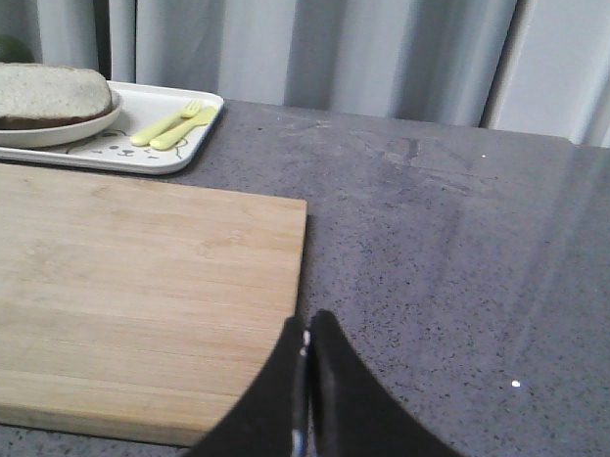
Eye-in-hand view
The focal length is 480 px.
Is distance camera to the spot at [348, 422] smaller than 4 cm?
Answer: no
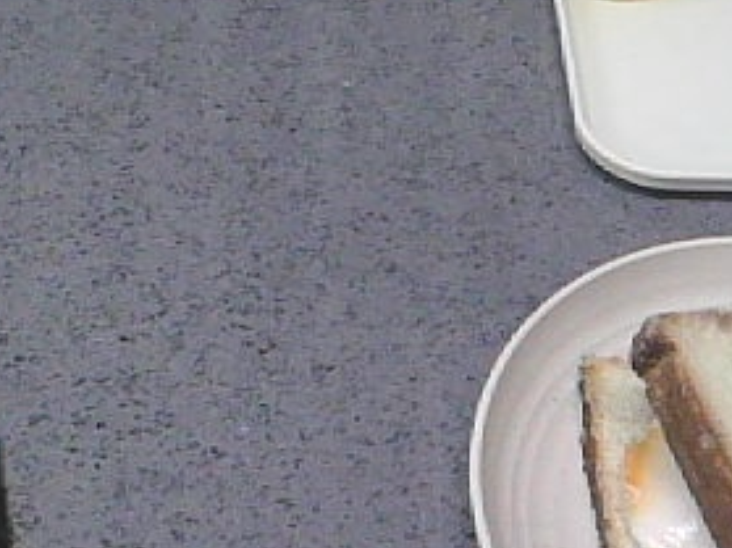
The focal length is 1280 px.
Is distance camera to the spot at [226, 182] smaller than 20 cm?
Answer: no
